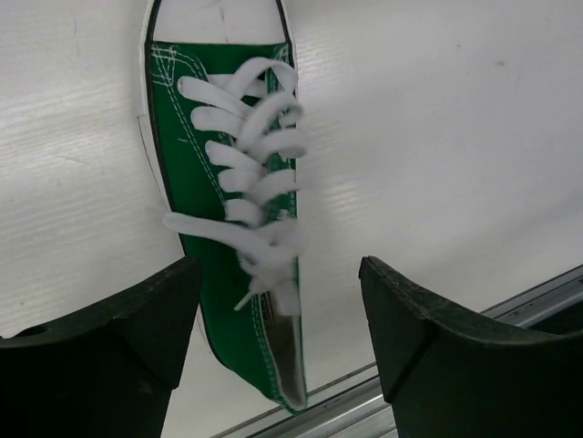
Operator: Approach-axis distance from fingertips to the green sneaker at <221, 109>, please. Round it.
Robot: about 8 cm
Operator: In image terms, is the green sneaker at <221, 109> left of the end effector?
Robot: yes
